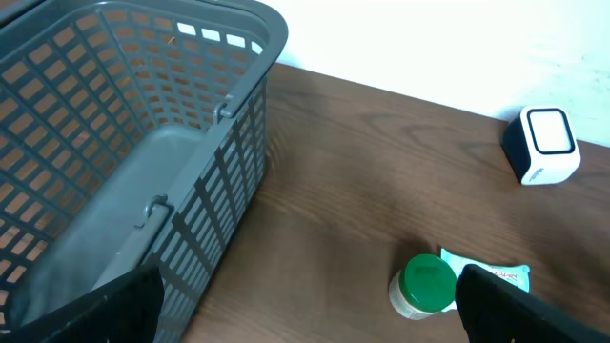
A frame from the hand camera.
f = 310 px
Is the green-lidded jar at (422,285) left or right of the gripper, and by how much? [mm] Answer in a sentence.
My estimate is 140 mm to the right.
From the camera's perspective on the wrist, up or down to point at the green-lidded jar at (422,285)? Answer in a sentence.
It has to go down to point at the green-lidded jar at (422,285).
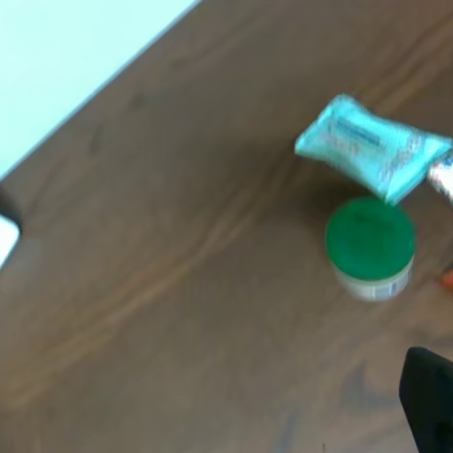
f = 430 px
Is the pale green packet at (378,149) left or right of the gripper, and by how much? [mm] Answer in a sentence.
My estimate is 197 mm to the right.
